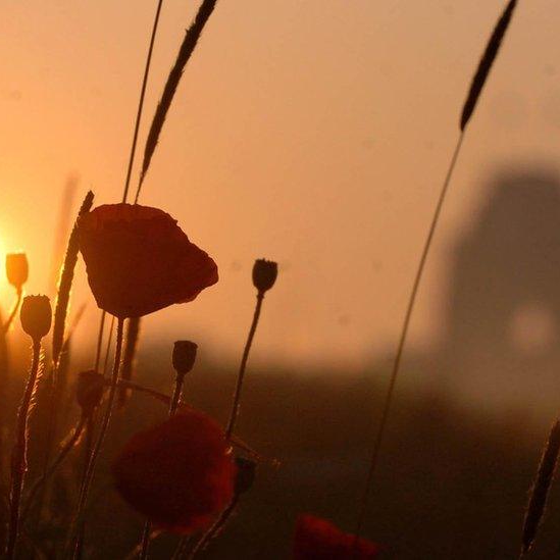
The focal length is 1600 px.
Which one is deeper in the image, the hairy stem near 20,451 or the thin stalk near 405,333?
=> The thin stalk is deeper.
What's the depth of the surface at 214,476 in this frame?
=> Approximately 0.57 m.
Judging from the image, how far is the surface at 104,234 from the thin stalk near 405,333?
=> About 0.17 m, straight-line.
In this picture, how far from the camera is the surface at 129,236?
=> About 0.63 m.
